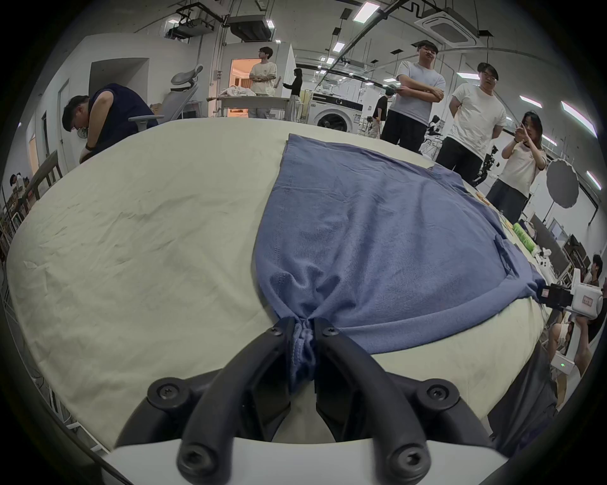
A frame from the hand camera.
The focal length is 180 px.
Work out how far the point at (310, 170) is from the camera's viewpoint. 275 millimeters.
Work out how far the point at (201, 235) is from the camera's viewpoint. 145 millimeters.
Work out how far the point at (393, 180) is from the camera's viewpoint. 317 millimeters.
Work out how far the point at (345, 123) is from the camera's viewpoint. 1736 millimeters.
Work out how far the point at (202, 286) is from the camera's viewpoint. 113 millimeters.
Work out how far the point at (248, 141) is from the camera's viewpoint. 386 millimeters.
